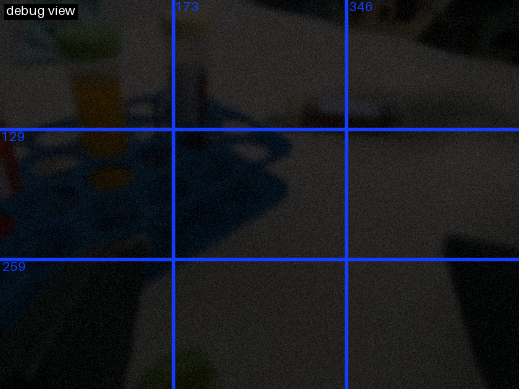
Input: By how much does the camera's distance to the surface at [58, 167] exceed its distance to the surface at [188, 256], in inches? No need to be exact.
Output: approx. 2 in
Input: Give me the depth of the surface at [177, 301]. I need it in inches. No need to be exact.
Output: approx. 9 in
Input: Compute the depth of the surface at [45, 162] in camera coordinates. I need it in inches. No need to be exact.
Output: approx. 12 in
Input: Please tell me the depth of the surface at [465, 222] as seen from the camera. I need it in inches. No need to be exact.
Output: approx. 12 in
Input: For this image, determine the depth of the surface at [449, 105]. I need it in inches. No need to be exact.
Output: approx. 19 in
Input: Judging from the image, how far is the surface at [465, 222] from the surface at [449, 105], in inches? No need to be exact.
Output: approx. 9 in
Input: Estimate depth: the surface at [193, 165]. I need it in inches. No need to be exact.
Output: approx. 11 in
